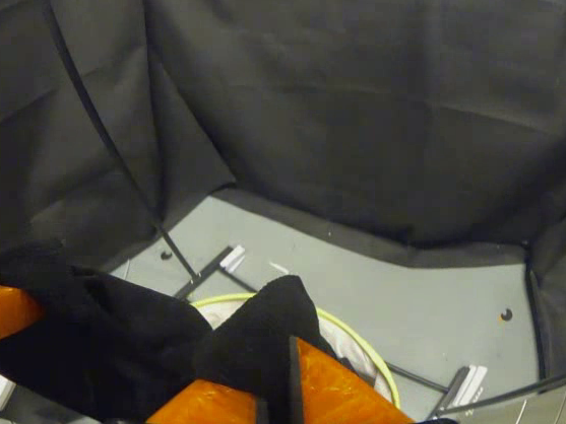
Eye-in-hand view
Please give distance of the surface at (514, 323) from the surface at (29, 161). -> 140.1 centimeters
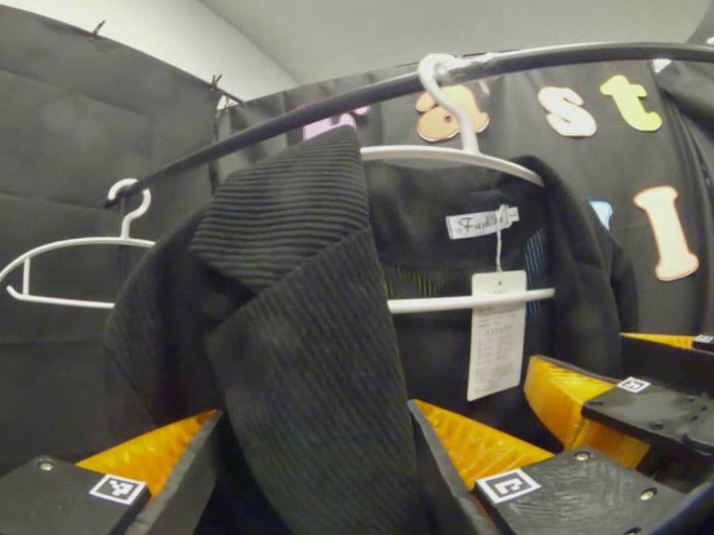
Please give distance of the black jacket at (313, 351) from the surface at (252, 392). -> 3.1 centimeters
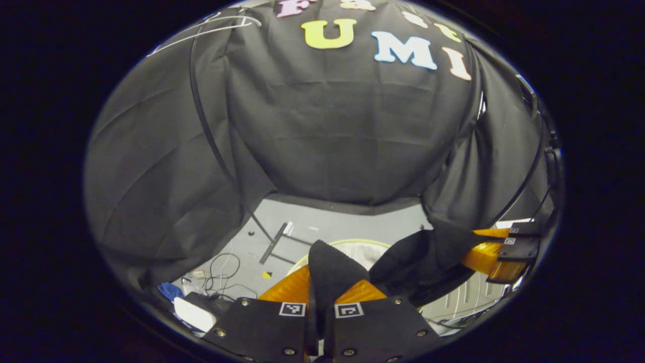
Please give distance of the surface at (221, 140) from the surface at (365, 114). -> 83.4 centimeters
